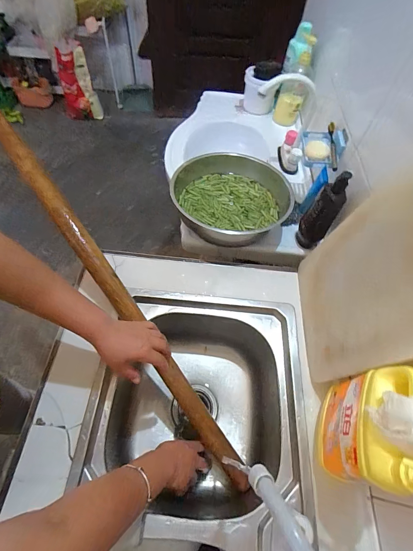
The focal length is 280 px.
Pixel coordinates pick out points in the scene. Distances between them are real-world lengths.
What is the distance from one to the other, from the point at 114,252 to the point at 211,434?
46.1cm

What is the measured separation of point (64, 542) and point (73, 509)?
0.048 meters

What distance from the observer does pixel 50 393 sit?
50.5cm

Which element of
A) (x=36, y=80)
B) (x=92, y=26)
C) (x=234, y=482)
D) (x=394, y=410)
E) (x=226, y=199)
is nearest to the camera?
(x=394, y=410)

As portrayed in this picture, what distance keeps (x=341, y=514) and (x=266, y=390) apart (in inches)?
10.34

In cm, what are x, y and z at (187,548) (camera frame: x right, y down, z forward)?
(-3.6, 51.5, 52.6)

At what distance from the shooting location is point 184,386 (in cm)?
56.4

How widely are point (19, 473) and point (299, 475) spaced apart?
1.479 feet

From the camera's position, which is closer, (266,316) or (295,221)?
(266,316)

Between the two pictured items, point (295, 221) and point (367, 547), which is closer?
point (367, 547)

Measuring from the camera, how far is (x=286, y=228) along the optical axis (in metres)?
0.797

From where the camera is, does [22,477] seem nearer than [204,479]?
Yes

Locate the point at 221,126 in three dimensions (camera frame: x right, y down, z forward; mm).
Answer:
(61, -594, 1110)

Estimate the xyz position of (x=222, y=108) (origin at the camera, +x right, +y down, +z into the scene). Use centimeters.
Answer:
(6.4, -66.4, 111.1)

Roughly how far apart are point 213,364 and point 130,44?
229.7cm

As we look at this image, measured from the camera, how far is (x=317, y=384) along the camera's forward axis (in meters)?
0.546

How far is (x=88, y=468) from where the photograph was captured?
0.456 metres

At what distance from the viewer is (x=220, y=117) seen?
3.630 feet

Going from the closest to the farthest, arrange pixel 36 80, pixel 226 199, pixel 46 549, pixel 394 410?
pixel 46 549 → pixel 394 410 → pixel 226 199 → pixel 36 80

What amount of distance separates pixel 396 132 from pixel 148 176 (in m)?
1.514

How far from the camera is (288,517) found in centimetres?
25.9

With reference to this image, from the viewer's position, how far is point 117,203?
1.854m

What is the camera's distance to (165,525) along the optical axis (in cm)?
43.5
